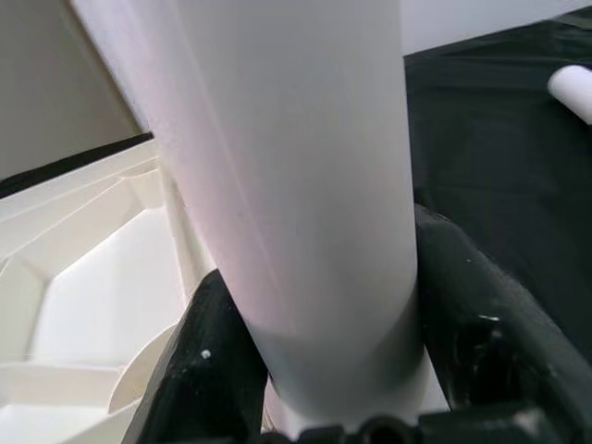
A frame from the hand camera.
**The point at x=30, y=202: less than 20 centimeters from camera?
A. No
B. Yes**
A

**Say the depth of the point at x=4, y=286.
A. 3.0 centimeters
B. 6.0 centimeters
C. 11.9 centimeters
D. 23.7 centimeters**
D

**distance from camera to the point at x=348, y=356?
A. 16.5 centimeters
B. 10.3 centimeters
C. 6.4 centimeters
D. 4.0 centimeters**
C

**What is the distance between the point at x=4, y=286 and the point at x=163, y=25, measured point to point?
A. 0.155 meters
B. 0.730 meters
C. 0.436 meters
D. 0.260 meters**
D

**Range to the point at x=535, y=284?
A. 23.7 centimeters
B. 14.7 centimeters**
A

